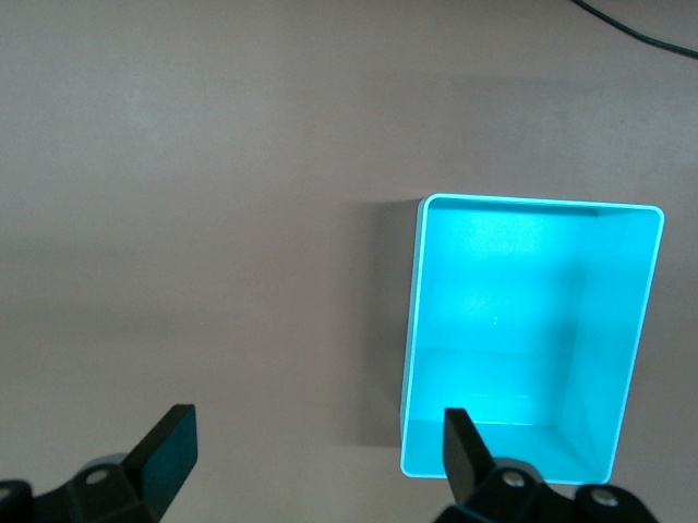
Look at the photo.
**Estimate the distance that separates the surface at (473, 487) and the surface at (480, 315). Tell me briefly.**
The estimated distance from the surface at (480, 315) to the surface at (473, 487) is 0.423 meters.

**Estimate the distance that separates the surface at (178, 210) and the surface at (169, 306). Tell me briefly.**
The estimated distance from the surface at (169, 306) to the surface at (178, 210) is 0.119 meters.

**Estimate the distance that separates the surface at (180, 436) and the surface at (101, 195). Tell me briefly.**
The estimated distance from the surface at (101, 195) to the surface at (180, 436) is 0.447 meters.

